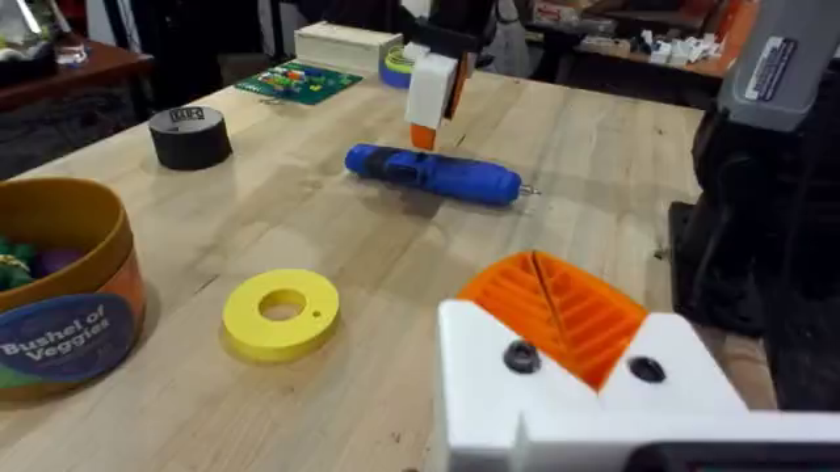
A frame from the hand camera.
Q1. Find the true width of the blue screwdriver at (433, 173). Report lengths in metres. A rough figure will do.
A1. 0.05 metres

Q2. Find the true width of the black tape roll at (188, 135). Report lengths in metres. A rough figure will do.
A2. 0.08 metres

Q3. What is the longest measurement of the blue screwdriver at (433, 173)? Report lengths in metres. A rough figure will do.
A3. 0.23 metres

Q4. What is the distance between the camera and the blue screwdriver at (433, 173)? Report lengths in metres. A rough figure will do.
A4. 0.53 metres

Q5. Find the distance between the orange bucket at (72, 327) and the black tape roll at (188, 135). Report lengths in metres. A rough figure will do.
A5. 0.32 metres

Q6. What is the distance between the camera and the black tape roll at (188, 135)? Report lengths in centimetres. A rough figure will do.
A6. 55 centimetres

